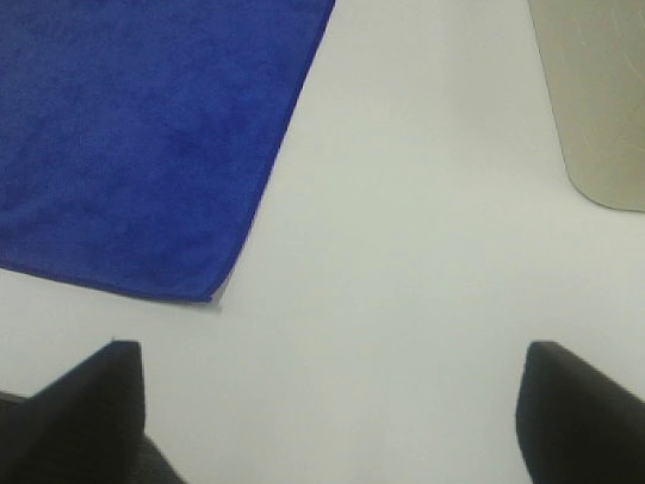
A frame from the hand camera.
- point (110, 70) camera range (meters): 0.430
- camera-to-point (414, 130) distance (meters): 0.416
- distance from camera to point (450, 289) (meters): 0.350
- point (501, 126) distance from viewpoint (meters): 0.421
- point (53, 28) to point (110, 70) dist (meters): 0.066
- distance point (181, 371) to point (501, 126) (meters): 0.271
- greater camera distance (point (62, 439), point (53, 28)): point (53, 28)
